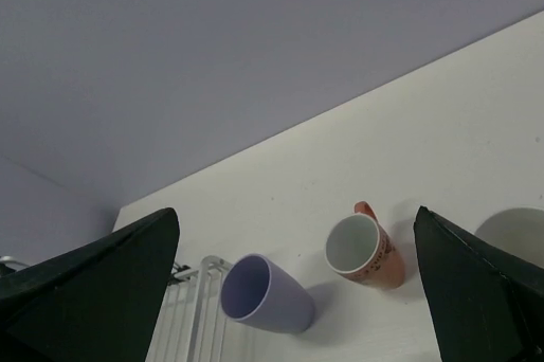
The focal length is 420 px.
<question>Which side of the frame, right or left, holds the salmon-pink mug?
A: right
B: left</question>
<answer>A</answer>
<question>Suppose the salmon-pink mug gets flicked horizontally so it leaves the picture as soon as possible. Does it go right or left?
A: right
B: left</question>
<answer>A</answer>
